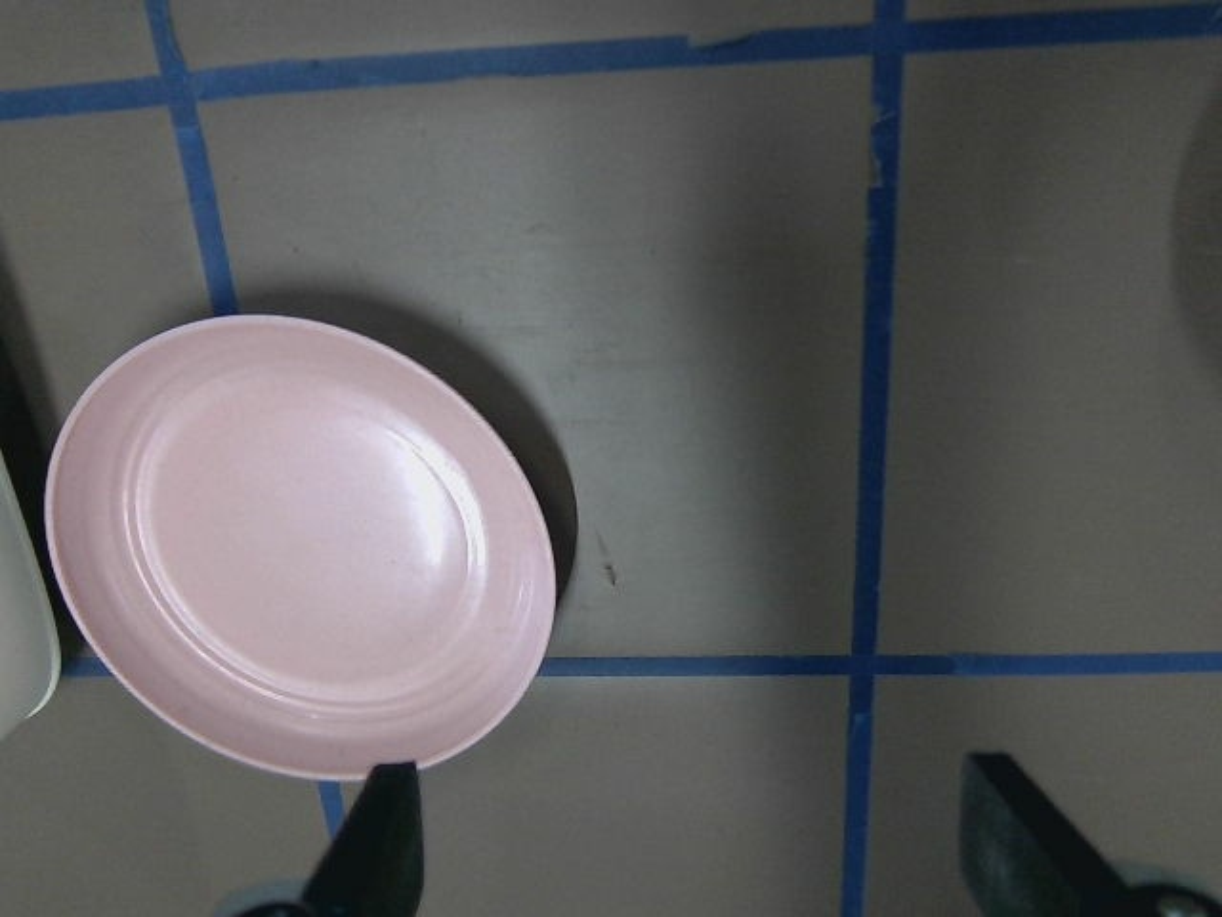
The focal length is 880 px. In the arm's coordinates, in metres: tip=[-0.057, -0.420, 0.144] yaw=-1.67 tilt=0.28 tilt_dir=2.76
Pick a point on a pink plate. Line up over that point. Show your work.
Pink plate: at (302, 553)
Where the gripper would land: (687, 443)
Offset right in the image ~ -0.151 m
Offset up in the image ~ -0.048 m
Image right, in the arm's axes = (cos(yaw), sin(yaw)) = (cos(-1.67), sin(-1.67)) = (-0.099, -0.995)
Image up, in the arm's axes = (-sin(yaw), cos(yaw)) = (0.995, -0.099)
Move = offset right * image right + offset up * image up = -0.151 * (-0.099, -0.995) + (-0.048) * (0.995, -0.099) = (-0.033, 0.155) m
Target = tip + move = (-0.057, -0.420) + (-0.033, 0.155) = (-0.090, -0.265) m
Length of the move = sqrt((-0.033)**2 + 0.155**2) = 0.158 m
Lined up to begin with (within 0.02 m)? 0.158 >= 0.02, so no
